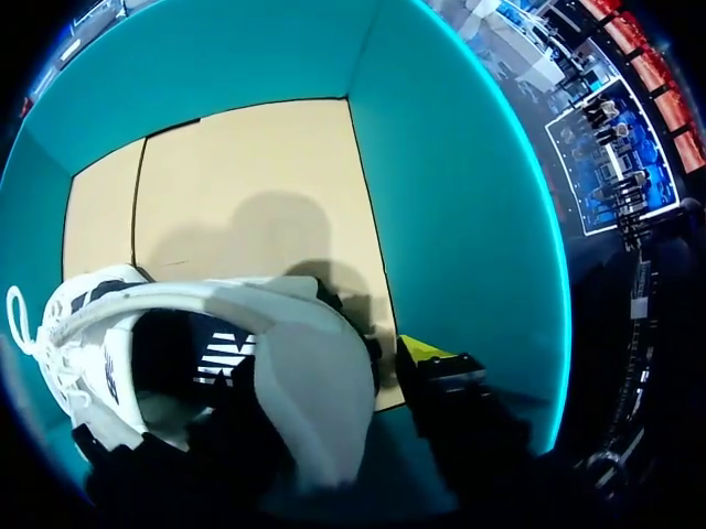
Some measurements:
The vector from the teal wall at pixel (x=441, y=165) to the cardboard floor at pixel (x=254, y=176) has a length of 139 mm.
From the viewpoint of this photo, the cardboard floor at pixel (x=254, y=176) is 164 mm away.
Measured from the camera, the point at (x=415, y=98) is 97 mm away.
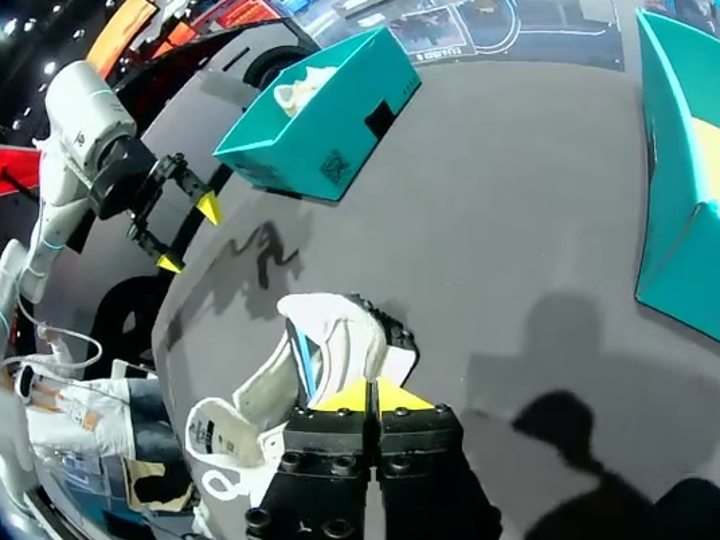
The vector from the point at (x=413, y=341) to the sneaker at pixel (x=327, y=344) has a length of 100 mm.
From the viewpoint of this photo, the sneaker at pixel (x=327, y=344) is 198 mm away.
Measured from the camera, the point at (x=360, y=118) is 394 mm away.
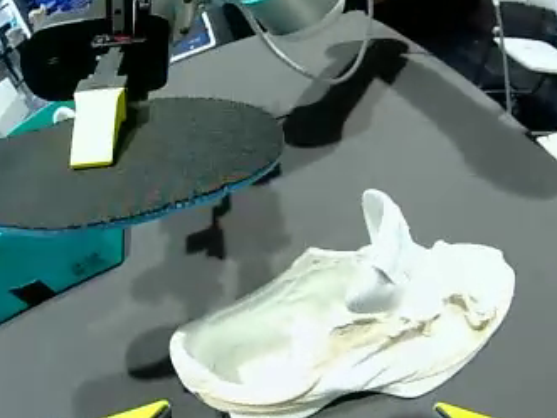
The vector from the sneaker at pixel (x=347, y=324) to the teal box at pixel (x=12, y=258) has a length of 412 mm.
From the viewpoint of this photo, the teal box at pixel (x=12, y=258) is 357 mm away.
Measured from the camera, the point at (x=298, y=159) is 484 mm away.
